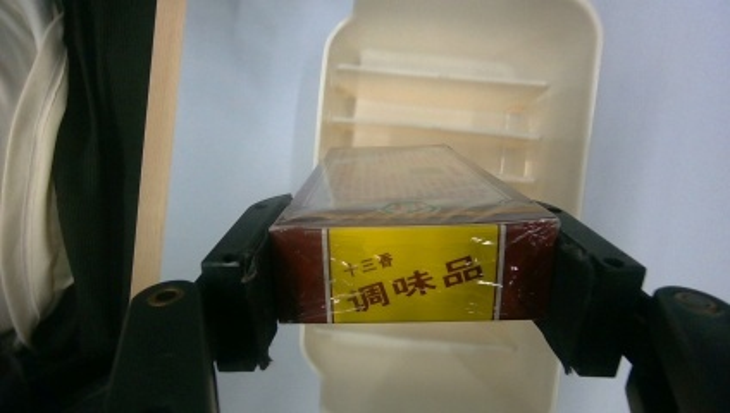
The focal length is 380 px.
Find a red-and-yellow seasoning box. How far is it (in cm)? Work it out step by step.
Pixel: (414, 243)
Opposite edges: (271, 236), (556, 231)
Apparent size = sqrt((556 - 271)**2 + (236 - 231)**2) = 285 px
Real size ~ 5.9 cm
Depth = focal length * real size / apparent size = 380 * 5.9 / 285 = 7.9 cm
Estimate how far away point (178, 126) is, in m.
0.284
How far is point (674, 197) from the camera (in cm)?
27.7
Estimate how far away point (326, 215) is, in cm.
8.2
